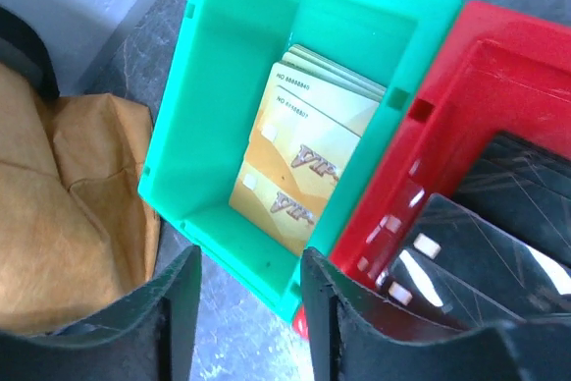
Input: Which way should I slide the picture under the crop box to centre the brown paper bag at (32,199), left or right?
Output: right
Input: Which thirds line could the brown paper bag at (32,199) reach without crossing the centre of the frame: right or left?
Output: left
